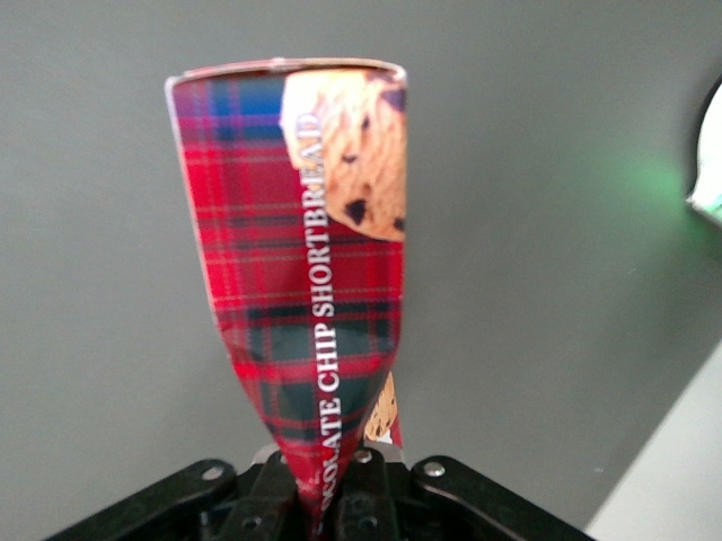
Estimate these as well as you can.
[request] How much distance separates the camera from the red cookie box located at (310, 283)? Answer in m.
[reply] The red cookie box located at (310, 283) sits about 0.082 m away.
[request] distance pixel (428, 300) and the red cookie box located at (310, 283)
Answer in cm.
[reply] I'd say 29.8 cm.
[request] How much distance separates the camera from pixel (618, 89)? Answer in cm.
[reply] About 36.4 cm from the camera.
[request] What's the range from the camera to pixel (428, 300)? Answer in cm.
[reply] The depth is 37.3 cm.
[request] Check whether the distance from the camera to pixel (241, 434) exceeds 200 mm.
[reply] Yes
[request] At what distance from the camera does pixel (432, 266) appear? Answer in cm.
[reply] 36.5 cm.
